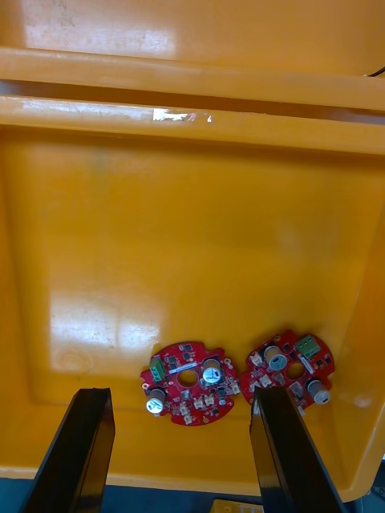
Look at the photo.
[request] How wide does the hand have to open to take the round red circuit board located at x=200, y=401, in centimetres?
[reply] 8.9 centimetres.
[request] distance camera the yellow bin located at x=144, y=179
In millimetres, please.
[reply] 242 millimetres.
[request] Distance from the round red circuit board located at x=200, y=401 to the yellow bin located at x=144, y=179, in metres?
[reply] 0.214 metres.
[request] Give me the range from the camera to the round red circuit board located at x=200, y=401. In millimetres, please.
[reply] 301 millimetres.
